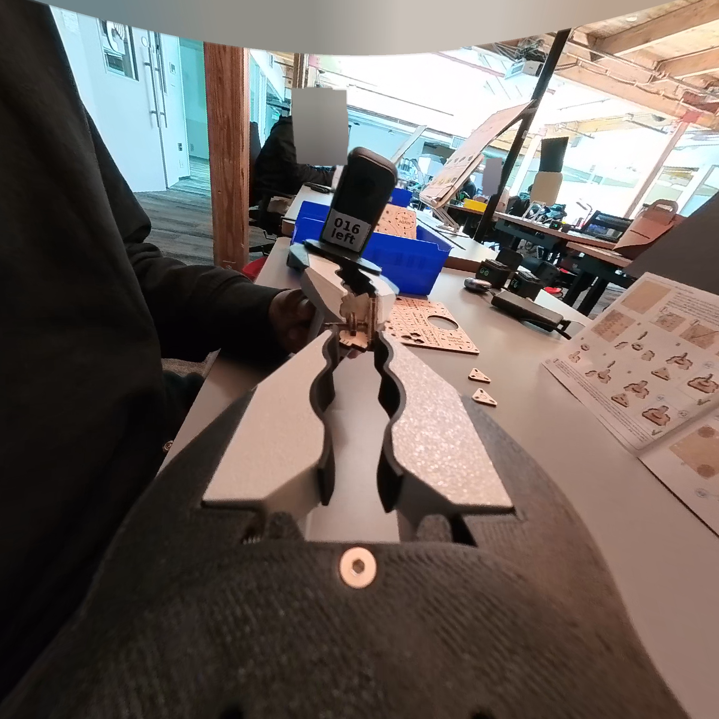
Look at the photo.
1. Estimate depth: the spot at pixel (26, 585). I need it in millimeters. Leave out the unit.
145
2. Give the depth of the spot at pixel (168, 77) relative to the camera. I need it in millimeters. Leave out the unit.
4010
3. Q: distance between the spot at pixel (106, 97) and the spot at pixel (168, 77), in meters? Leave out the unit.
1.356
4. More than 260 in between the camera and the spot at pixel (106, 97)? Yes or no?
No
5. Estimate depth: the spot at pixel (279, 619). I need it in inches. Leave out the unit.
1.7
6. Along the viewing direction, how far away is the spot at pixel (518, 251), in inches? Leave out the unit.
131.1
